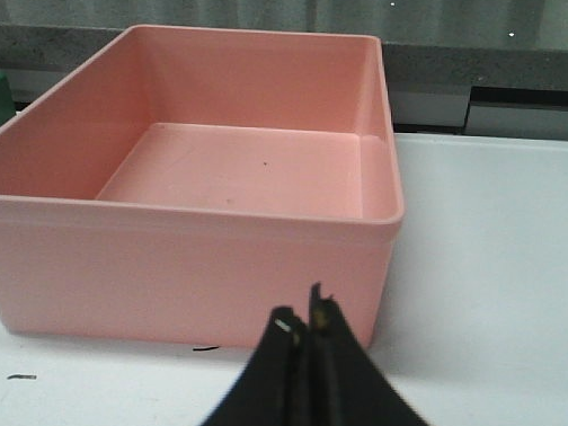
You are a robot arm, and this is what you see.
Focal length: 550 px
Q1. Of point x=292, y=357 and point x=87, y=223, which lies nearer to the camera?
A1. Point x=292, y=357

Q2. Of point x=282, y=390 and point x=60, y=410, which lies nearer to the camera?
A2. Point x=282, y=390

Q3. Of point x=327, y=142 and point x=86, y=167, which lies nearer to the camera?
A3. Point x=86, y=167

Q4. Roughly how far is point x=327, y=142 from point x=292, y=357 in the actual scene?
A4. 47 centimetres

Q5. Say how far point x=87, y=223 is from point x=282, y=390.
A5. 22 centimetres

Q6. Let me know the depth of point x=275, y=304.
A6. 30 centimetres

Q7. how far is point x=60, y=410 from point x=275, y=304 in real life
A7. 12 centimetres

